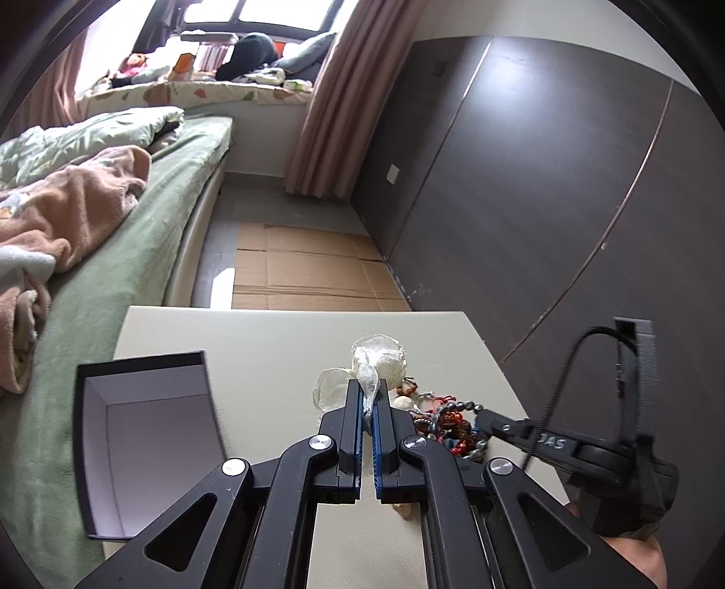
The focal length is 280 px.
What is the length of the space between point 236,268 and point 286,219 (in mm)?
485

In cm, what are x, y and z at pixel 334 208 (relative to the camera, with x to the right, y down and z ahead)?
(-18.0, -63.5, 158.2)

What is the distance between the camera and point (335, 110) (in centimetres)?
115.9

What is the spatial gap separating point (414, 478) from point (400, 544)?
0.523ft

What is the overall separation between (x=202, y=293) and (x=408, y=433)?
36.50 inches

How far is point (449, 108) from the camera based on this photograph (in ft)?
2.779

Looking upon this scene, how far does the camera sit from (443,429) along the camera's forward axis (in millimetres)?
226

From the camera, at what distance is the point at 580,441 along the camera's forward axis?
4.14 inches

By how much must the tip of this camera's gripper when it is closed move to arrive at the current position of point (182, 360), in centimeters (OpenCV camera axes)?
(-12.1, -0.4, 2.5)

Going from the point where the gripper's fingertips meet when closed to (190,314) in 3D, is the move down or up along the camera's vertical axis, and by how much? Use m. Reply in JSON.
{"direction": "up", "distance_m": 0.035}

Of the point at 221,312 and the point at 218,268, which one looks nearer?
the point at 221,312

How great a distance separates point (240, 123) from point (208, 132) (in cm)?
55.8

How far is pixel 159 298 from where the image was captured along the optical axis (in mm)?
338

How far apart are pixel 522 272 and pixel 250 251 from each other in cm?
98.1

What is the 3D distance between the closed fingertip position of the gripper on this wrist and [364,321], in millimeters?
190

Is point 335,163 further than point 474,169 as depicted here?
Yes

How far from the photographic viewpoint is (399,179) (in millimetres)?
1194

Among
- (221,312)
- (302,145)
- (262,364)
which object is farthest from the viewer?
(302,145)

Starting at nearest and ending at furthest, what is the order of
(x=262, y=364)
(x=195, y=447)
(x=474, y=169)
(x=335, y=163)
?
(x=195, y=447) < (x=262, y=364) < (x=474, y=169) < (x=335, y=163)

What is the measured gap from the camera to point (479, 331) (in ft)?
2.589

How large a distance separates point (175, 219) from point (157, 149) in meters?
0.351

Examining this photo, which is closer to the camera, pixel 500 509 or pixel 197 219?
pixel 500 509

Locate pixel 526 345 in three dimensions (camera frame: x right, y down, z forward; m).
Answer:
(0.419, 0.081, 0.635)

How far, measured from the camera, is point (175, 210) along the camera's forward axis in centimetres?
40.6

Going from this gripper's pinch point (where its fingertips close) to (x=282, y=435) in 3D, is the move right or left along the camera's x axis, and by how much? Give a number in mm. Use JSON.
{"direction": "left", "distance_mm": 64}

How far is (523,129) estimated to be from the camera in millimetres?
583

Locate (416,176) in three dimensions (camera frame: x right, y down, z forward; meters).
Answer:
(0.220, -0.589, 1.077)
